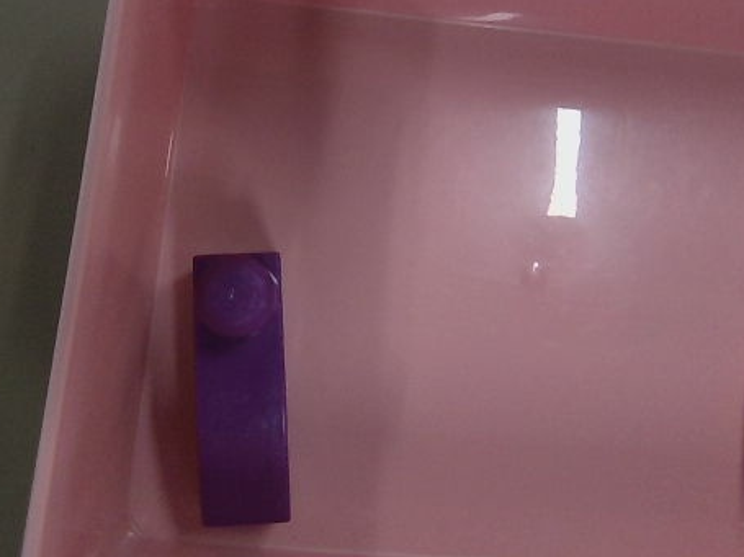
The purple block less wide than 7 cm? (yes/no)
Yes.
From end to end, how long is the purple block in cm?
9.3 cm.
